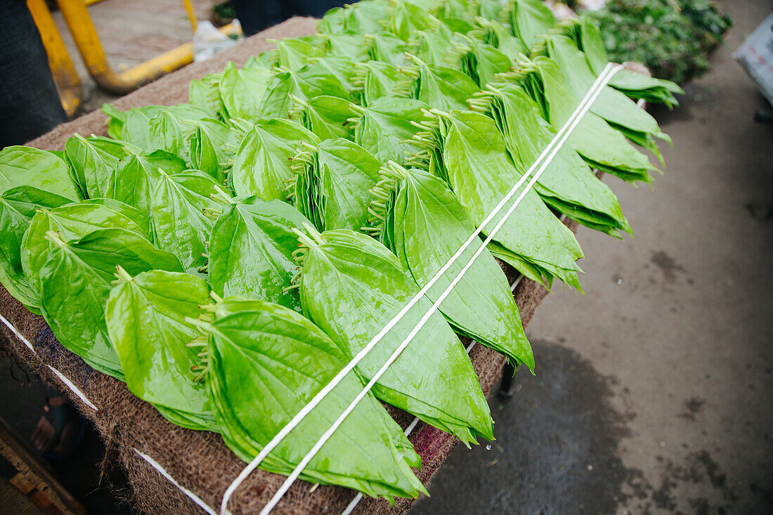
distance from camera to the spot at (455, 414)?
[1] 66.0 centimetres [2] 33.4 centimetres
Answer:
2
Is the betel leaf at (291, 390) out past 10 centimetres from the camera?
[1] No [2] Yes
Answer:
2
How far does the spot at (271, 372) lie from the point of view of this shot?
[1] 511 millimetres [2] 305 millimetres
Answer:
2
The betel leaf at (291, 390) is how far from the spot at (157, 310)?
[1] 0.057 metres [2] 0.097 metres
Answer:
2
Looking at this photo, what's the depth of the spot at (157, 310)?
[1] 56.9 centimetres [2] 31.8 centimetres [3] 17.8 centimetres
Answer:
2
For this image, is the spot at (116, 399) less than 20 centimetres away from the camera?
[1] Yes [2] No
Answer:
2
